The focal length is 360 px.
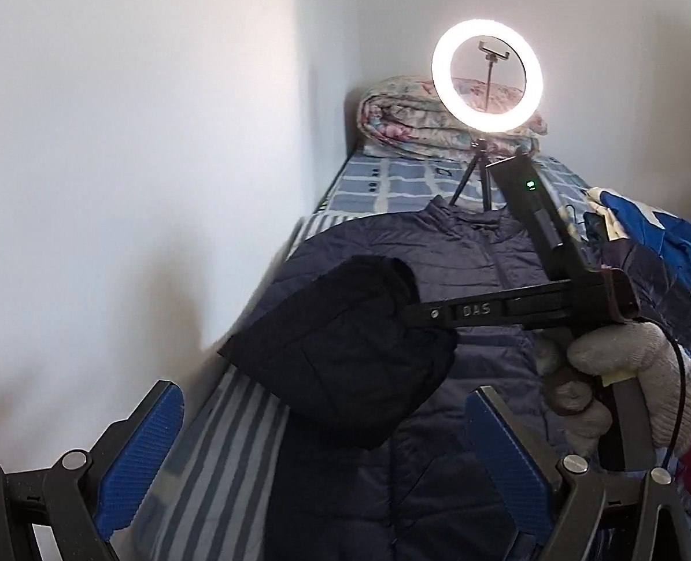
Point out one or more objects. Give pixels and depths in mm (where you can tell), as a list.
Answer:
- bunched sleeve (348, 356)
- lit ring light (488, 76)
- striped bed (226, 460): 315 mm
- blue garment (654, 235)
- white wall (88, 154): 202 mm
- dark navy puffer jacket (458, 339)

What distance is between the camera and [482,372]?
0.39 m

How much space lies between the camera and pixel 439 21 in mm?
1363

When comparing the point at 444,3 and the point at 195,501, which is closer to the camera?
the point at 195,501

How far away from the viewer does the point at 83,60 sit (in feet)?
0.56

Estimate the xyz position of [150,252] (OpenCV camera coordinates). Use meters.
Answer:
(-0.183, -0.028, 0.297)

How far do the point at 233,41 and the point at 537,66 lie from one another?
67.0 cm

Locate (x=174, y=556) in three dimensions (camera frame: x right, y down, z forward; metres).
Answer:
(-0.150, 0.252, 0.220)

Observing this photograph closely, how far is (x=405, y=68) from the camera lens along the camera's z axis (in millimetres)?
1525

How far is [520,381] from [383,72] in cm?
165.5

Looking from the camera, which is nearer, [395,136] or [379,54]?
[395,136]

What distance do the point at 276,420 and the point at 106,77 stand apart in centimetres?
37.5

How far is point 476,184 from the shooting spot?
42.44 inches

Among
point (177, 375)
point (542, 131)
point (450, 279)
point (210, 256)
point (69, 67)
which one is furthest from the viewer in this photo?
point (542, 131)

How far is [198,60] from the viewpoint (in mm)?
320

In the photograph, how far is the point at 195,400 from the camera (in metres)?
0.38

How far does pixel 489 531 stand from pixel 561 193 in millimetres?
1206

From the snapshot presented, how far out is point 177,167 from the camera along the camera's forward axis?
0.33 metres
